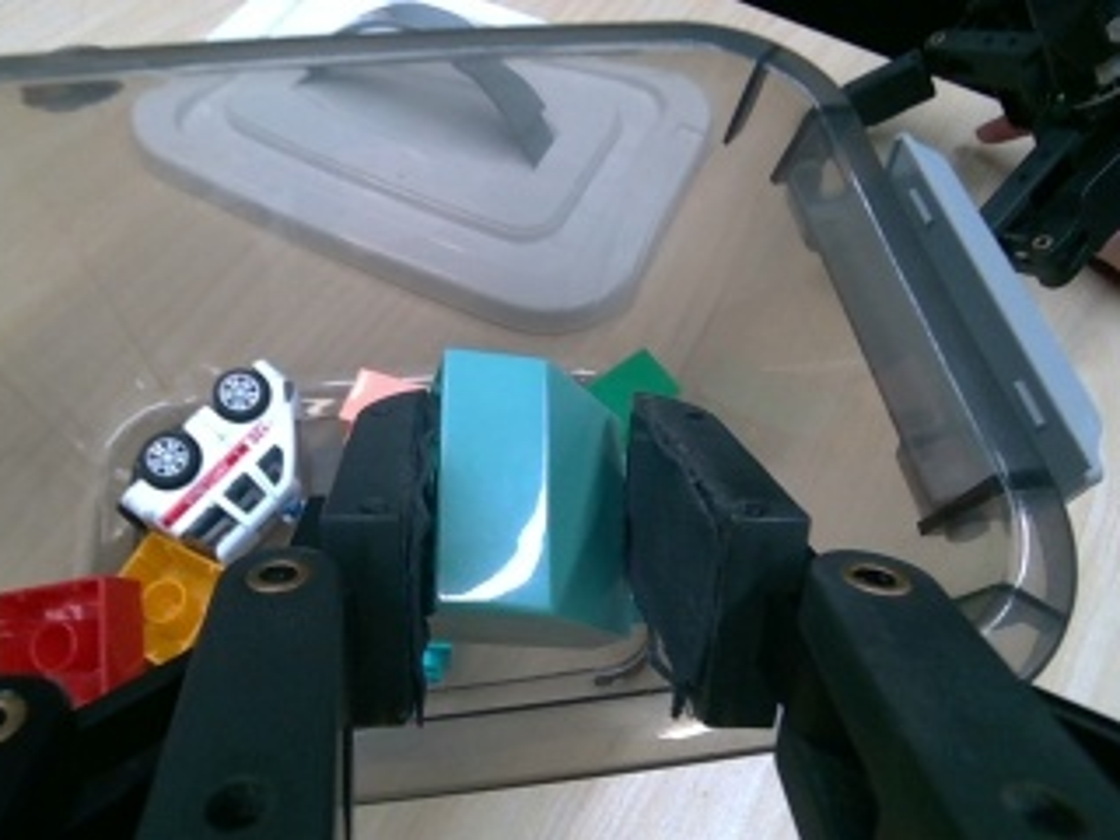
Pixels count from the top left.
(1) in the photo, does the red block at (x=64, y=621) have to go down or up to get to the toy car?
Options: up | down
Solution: up
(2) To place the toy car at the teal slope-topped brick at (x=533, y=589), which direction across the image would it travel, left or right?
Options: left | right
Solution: right
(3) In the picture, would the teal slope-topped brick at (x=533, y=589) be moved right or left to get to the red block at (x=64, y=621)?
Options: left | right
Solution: left
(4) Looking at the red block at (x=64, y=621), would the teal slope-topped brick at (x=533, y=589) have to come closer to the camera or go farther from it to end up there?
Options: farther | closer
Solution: farther
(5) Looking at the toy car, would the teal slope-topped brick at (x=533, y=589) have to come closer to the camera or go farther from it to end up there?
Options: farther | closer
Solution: farther
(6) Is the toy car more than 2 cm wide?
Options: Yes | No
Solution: Yes
